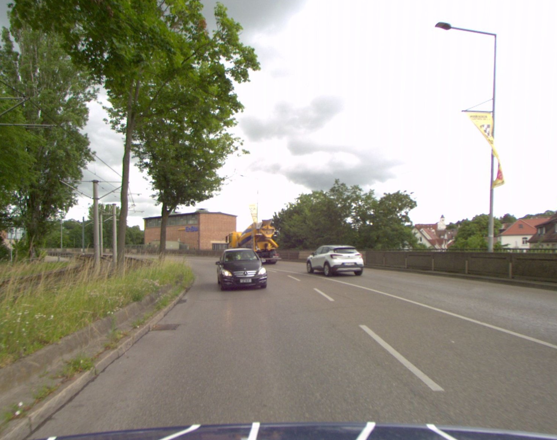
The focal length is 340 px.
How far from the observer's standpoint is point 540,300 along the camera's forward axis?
31.6ft

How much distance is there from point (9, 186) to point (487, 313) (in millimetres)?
28713

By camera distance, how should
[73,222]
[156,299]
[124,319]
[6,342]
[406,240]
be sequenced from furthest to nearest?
[73,222] → [406,240] → [156,299] → [124,319] → [6,342]

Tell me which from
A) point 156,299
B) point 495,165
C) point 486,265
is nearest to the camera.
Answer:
point 156,299

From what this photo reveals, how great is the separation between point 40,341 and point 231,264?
898 cm

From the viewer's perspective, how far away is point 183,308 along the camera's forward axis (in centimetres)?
956

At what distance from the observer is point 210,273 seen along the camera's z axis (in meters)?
22.3

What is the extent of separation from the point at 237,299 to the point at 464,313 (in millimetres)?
6361

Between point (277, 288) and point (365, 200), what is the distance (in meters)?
24.3

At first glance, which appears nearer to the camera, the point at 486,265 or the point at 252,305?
the point at 252,305

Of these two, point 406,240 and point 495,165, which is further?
point 406,240

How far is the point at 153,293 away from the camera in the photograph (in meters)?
8.87

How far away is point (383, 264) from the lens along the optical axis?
20.4 meters

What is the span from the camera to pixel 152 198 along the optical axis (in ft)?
55.3

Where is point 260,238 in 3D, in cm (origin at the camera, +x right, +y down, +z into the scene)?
(-161, 159, 2886)

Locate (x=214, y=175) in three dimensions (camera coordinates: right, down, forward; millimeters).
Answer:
(-3347, -2239, 17648)

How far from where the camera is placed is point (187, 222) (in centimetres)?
7438

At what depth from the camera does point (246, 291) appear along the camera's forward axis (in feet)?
42.0

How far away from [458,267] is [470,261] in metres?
0.72

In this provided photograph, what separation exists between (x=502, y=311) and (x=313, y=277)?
10.2 meters

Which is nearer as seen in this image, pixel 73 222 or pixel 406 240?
pixel 406 240

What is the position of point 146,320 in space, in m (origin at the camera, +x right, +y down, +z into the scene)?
(-2.78, 2.10, 6.84)

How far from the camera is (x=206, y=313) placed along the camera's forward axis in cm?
869
